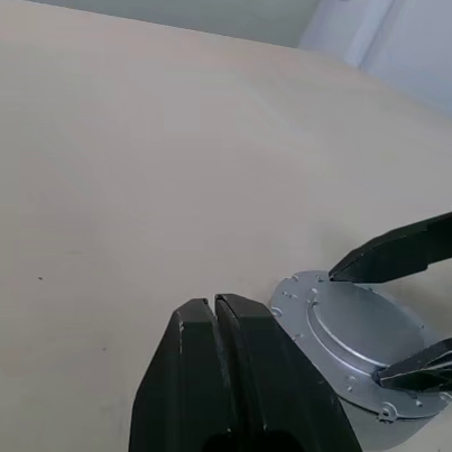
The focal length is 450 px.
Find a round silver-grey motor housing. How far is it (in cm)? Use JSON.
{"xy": [349, 328], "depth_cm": 20.6}
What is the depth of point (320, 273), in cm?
23.7
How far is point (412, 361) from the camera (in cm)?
18.0
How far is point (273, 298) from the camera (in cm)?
21.4
